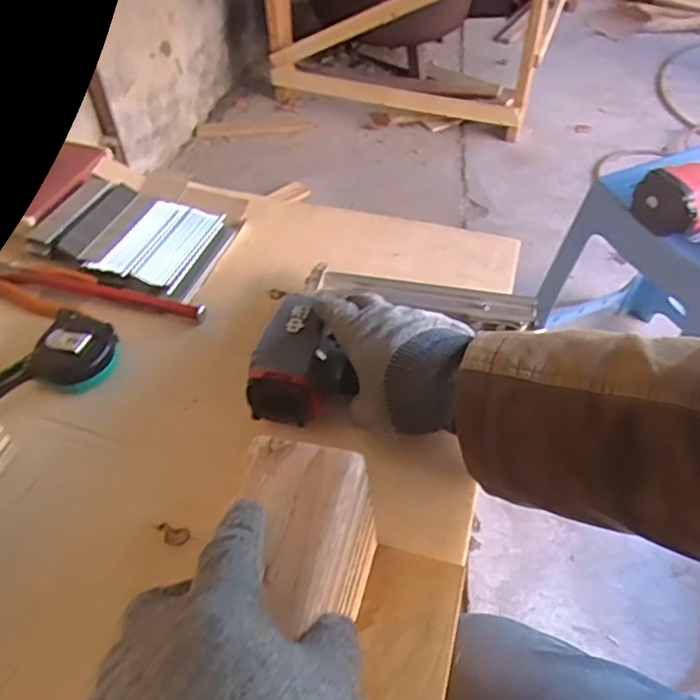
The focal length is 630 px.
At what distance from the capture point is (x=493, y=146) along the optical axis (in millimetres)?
1638

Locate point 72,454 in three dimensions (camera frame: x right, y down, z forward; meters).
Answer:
(-0.216, 0.081, 0.489)

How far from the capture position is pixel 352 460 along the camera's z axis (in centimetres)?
34.8

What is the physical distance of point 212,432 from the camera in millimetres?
508

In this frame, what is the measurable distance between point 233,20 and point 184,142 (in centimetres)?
44.8

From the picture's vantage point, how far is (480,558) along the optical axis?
3.406 ft

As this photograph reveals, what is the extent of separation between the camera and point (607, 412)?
340 mm

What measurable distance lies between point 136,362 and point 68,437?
3.34 inches

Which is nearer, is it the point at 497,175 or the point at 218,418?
the point at 218,418

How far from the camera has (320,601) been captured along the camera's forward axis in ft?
0.980

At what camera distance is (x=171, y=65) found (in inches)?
63.21

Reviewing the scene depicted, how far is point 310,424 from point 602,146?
1.486 meters

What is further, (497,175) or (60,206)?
(497,175)

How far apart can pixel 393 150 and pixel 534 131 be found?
0.379 m

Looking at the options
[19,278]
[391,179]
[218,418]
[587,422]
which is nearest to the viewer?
[587,422]

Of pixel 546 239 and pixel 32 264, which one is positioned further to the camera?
pixel 546 239

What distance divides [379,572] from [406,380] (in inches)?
5.07

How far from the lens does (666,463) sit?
1.068 ft

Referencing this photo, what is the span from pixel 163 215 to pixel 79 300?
0.126 m

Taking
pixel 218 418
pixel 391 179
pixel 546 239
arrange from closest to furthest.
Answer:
pixel 218 418 < pixel 546 239 < pixel 391 179

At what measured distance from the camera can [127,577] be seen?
1.408 ft

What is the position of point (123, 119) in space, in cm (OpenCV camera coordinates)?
(-53.1, -53.9, 147.0)

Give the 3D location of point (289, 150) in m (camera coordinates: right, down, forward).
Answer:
(-0.166, -0.547, 1.725)
